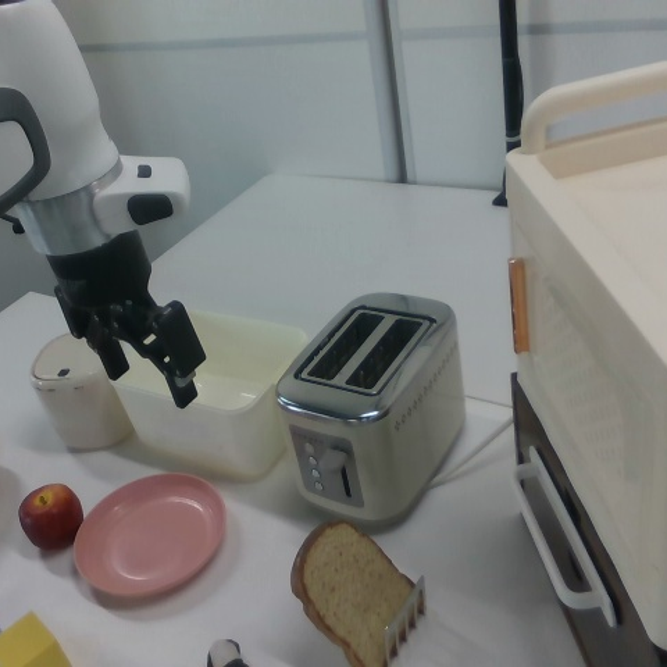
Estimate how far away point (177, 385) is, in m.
0.708
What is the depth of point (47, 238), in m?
0.623
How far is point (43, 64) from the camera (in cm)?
55.6
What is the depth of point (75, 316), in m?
0.750
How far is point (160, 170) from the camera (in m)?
0.639
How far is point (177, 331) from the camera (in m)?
0.666
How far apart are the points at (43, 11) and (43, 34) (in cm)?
1.5
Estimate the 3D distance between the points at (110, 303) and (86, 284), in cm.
2.5
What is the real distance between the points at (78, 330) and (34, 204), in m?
0.177
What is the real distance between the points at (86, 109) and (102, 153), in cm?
3.4
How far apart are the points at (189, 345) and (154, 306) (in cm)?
4.2
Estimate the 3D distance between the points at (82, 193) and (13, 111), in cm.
8.3
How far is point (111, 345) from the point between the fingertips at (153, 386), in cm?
5.5
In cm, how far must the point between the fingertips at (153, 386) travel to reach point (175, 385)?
5.7
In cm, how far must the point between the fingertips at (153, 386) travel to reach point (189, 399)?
5.8
